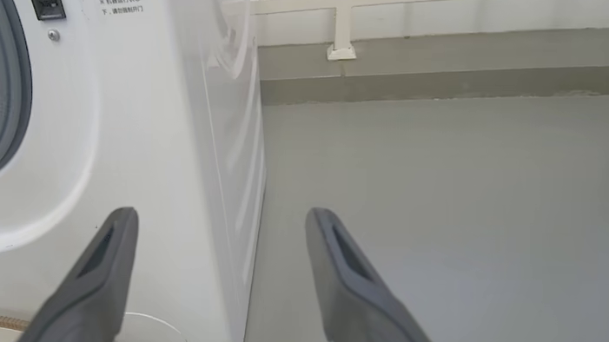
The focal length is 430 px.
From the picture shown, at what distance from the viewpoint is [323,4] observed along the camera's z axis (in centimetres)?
103.3

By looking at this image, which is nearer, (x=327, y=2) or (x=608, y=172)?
(x=608, y=172)

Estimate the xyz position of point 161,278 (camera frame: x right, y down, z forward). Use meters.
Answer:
(-0.140, 0.108, 0.409)

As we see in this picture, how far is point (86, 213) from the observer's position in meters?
0.356

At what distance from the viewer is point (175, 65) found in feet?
0.899

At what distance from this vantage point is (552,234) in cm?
72.7

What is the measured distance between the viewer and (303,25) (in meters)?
1.120

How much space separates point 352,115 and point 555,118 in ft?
1.327

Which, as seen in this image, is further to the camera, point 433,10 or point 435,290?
point 433,10

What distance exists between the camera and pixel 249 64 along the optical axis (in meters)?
0.580

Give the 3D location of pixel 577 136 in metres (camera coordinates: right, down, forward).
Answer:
(0.520, -0.069, 0.941)

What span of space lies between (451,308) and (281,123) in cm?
54.8

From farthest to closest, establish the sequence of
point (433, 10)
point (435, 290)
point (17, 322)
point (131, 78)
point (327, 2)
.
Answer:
point (433, 10)
point (327, 2)
point (435, 290)
point (17, 322)
point (131, 78)

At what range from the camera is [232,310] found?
1.534 ft

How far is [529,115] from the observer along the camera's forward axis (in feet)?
3.312

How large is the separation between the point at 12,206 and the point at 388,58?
0.946 meters

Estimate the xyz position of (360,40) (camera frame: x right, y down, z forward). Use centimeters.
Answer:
(14.9, -35.7, 120.2)

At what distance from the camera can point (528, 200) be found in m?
0.792

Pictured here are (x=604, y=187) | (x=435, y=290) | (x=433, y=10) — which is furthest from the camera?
(x=433, y=10)

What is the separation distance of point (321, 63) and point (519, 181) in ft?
1.673

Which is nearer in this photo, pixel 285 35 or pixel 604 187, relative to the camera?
pixel 604 187

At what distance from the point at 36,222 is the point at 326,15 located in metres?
0.912

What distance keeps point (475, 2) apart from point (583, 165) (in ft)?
1.682
